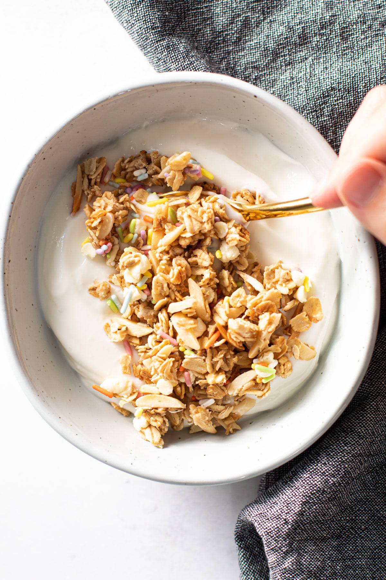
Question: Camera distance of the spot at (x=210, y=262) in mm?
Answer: The z-distance from the camera to the spot at (x=210, y=262) is 245 mm.

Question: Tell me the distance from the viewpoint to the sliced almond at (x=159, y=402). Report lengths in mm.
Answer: The camera sees the sliced almond at (x=159, y=402) at a depth of 250 mm.

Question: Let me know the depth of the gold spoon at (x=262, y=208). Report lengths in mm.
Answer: The camera sees the gold spoon at (x=262, y=208) at a depth of 241 mm.

